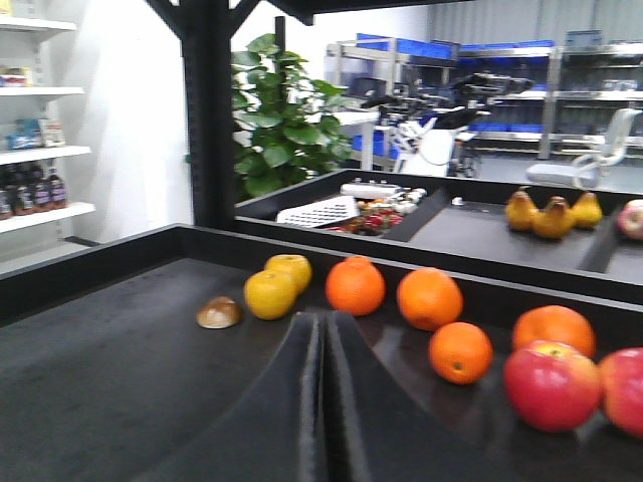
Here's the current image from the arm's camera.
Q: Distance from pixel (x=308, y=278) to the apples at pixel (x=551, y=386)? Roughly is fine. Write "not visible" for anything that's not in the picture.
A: 0.45 m
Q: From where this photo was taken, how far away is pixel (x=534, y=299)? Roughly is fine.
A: 0.73 m
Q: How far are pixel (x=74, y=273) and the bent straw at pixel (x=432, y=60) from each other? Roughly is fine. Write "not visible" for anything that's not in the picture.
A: not visible
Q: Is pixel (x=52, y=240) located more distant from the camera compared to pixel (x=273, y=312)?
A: yes
